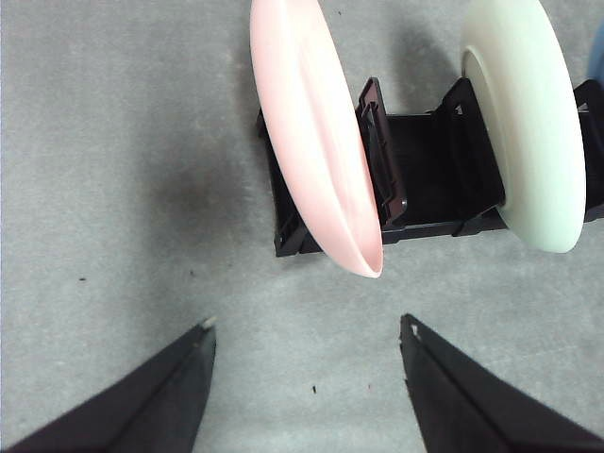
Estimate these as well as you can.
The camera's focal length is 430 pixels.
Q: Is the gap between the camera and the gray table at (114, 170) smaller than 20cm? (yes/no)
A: no
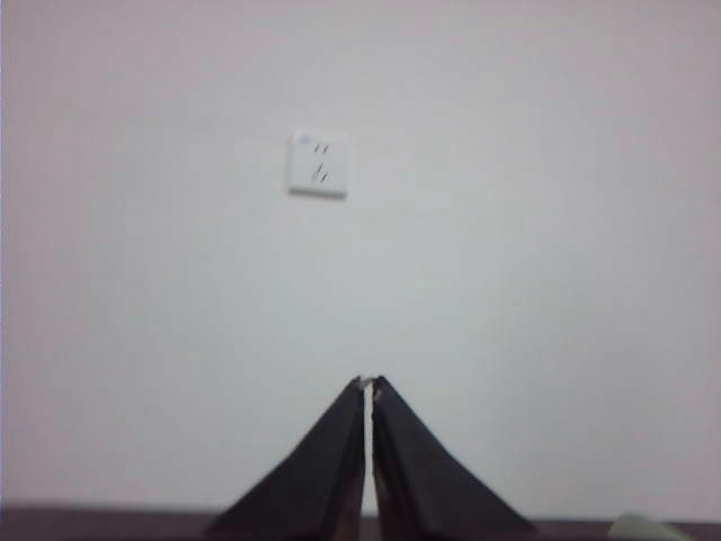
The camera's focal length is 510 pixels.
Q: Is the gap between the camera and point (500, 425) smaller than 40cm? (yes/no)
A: no
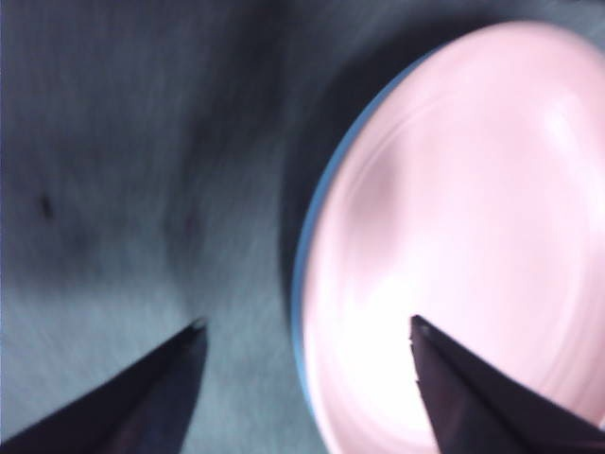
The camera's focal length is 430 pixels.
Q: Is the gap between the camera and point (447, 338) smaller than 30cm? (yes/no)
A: yes
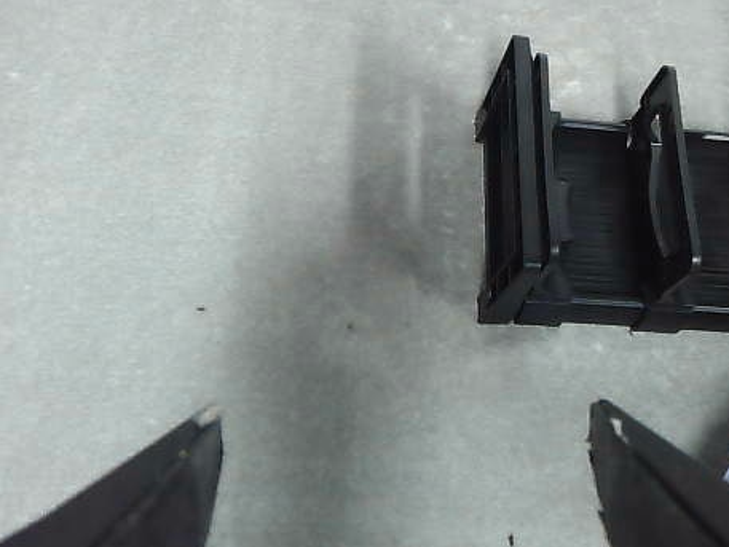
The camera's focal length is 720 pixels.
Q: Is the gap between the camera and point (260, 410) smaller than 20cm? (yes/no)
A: no
